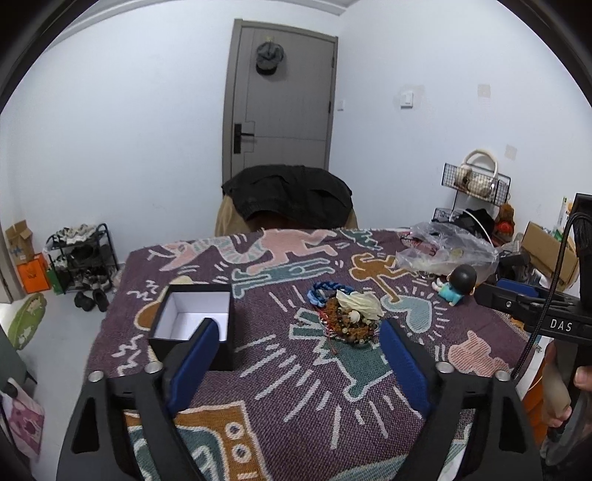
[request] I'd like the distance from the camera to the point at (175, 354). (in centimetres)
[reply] 7.9 centimetres
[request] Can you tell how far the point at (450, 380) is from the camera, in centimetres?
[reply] 6.1 centimetres
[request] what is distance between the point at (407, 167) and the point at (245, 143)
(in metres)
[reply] 1.152 metres
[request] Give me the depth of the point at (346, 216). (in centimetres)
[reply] 82.4 centimetres
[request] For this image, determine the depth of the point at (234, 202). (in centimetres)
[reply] 70.9 centimetres
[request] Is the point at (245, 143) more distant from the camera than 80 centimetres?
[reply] yes
